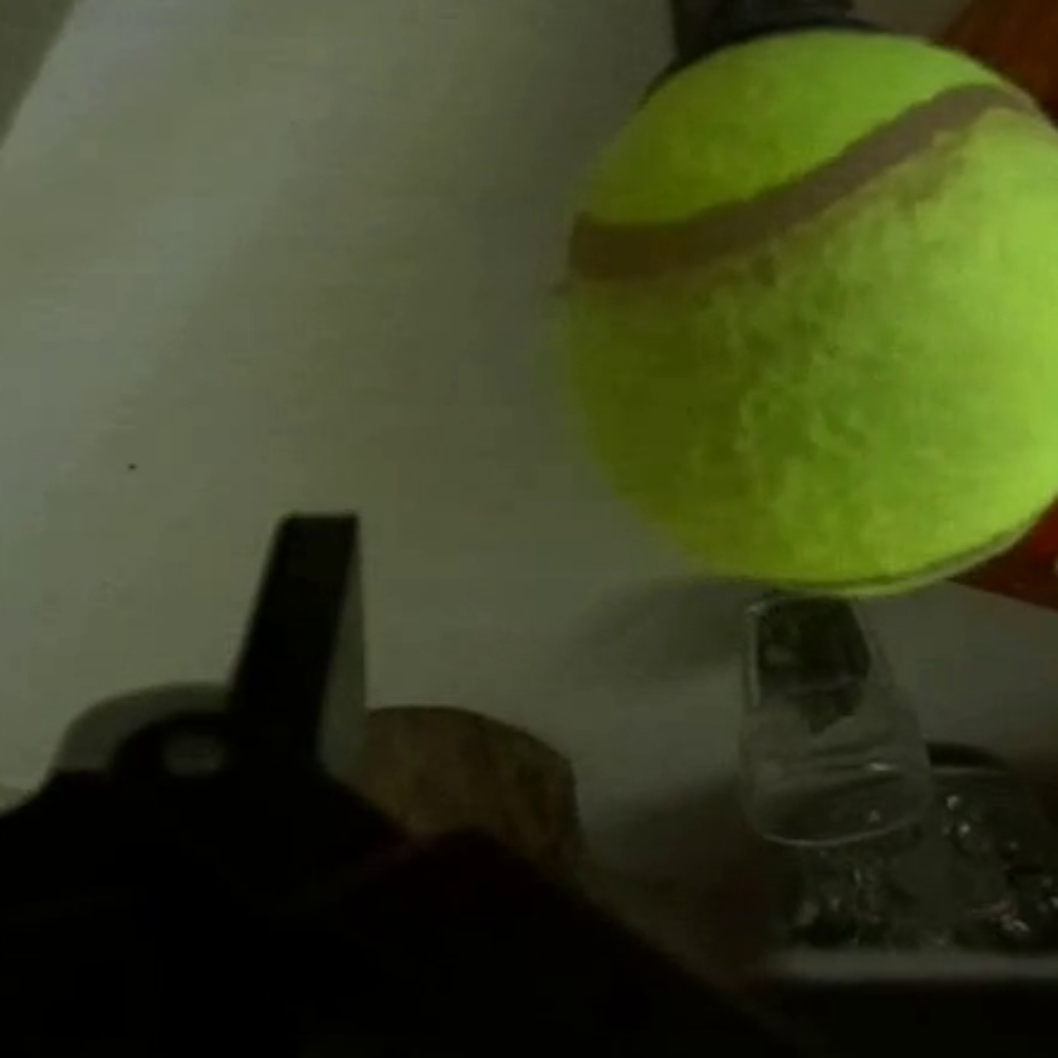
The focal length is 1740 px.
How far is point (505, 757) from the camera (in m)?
0.560
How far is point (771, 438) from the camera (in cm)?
17.5
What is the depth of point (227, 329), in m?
0.381
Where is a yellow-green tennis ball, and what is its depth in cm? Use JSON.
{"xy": [849, 279], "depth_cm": 17.1}
